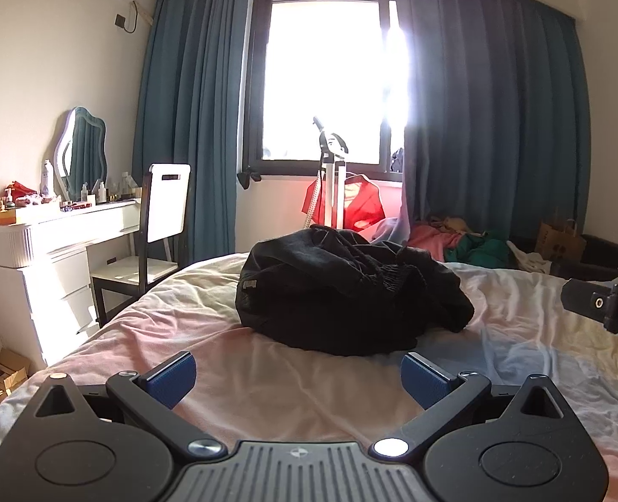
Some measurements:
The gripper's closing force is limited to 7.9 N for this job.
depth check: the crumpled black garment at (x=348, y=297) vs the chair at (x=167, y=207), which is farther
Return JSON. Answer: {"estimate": "chair"}
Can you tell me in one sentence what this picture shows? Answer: A gripper reaches over a bed with a rumpled dark garment on it, in a bedroom with a dressing table, a chair and a bright curtained window.
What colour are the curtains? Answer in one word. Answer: Blue
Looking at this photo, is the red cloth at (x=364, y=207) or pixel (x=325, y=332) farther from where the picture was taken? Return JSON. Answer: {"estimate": "red cloth at (x=364, y=207)"}
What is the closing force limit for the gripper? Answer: 7.9 N
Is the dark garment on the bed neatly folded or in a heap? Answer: In a crumpled heap
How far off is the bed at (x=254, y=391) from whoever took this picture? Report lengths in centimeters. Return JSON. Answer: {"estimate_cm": 34.0}
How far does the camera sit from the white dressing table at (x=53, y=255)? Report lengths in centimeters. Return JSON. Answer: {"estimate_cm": 93.1}
